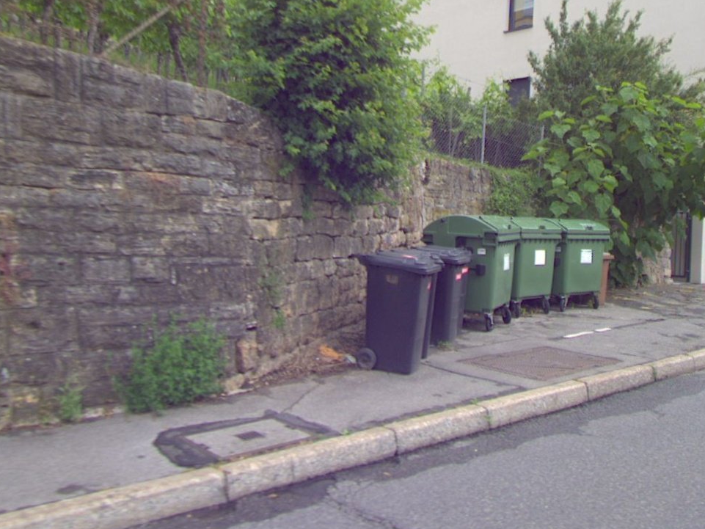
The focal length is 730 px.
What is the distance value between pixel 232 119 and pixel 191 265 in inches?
51.6

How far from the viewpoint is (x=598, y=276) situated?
40.0ft

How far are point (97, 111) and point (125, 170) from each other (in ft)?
1.51

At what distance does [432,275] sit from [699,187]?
10738 mm

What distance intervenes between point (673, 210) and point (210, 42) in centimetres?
1154

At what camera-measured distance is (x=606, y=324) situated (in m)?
10.2

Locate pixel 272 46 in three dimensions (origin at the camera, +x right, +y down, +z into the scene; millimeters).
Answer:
(-743, -1945, 6637)

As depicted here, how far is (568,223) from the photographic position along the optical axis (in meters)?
11.6

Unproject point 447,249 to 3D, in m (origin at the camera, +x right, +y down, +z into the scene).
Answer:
(1.06, -0.17, 8.17)

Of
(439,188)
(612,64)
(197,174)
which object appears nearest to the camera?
(197,174)

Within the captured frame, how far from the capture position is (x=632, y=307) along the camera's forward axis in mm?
12150

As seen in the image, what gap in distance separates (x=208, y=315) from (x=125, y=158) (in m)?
1.33

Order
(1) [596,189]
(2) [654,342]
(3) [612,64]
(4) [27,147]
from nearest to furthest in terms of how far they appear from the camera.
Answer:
(4) [27,147] → (2) [654,342] → (1) [596,189] → (3) [612,64]

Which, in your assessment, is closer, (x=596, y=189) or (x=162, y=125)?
(x=162, y=125)

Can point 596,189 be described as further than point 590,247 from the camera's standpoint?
Yes

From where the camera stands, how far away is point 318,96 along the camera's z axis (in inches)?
263

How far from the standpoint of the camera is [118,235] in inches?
211

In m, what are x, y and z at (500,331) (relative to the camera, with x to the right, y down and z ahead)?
(1.88, 0.81, 9.33)

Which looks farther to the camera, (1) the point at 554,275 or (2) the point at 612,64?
(2) the point at 612,64

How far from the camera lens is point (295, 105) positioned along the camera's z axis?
6.84 meters

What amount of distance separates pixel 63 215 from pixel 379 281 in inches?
114

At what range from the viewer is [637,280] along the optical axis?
1557cm

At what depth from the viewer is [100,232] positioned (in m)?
5.27
